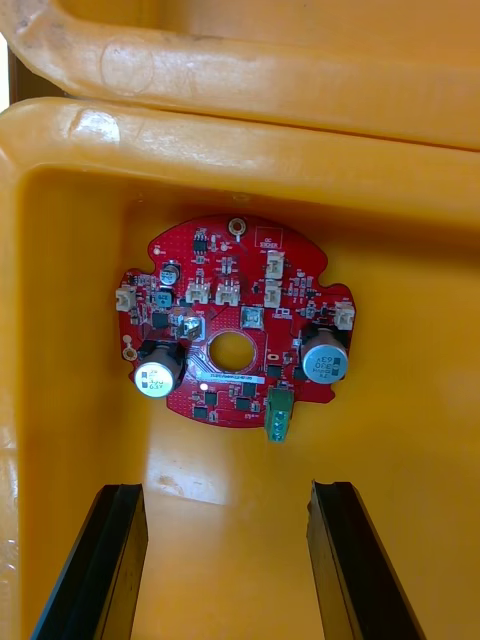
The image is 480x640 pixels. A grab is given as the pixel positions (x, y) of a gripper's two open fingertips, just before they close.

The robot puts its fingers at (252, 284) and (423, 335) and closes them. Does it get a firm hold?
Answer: No

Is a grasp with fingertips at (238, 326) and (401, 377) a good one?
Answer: Yes

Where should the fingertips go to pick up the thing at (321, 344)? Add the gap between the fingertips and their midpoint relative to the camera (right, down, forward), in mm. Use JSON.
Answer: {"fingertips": [[279, 353], [380, 323]], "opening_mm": 39, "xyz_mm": [37, 11, 147]}

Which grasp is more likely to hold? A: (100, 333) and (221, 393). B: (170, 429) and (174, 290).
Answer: B

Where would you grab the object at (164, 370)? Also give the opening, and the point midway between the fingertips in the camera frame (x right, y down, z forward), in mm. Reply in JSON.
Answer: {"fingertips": [[158, 320], [165, 403]], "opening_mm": 38, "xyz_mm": [-27, 21, 158]}

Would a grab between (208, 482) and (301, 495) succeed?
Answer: No

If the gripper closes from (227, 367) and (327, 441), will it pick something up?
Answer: Yes

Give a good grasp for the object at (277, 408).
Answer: [[238, 406], [316, 412]]

